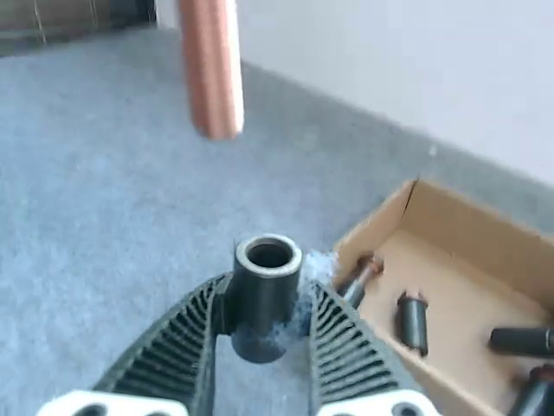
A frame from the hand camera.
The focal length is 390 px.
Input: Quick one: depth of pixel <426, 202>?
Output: I'd estimate 31.1 cm.
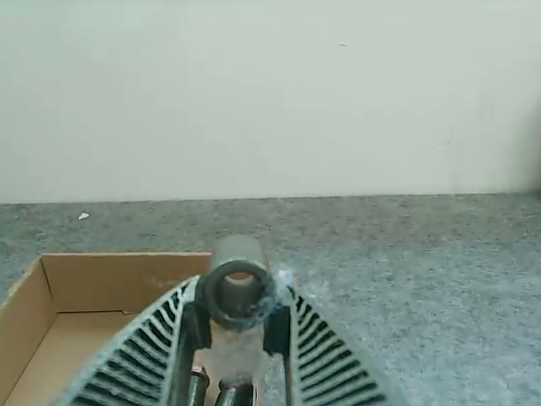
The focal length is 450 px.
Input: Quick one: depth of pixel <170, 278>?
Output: I'd estimate 30.9 cm.
